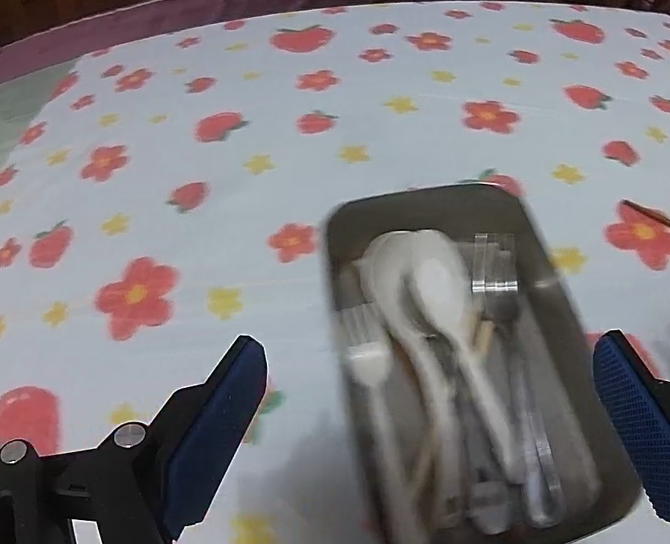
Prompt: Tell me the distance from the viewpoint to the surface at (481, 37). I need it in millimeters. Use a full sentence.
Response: Along the camera's viewing axis, the surface at (481, 37) is 501 millimetres out.

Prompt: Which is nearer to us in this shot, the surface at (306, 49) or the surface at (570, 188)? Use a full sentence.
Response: Between the surface at (306, 49) and the surface at (570, 188), the one closer to the camera is the surface at (570, 188).

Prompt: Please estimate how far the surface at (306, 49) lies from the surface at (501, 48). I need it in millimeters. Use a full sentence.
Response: distance from the surface at (306, 49) to the surface at (501, 48) is roughly 240 millimetres

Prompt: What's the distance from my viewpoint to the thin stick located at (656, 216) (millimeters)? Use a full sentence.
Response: The picture puts the thin stick located at (656, 216) at a depth of 301 millimetres.

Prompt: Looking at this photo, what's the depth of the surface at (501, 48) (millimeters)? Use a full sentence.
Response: The surface at (501, 48) is at a depth of 484 millimetres.

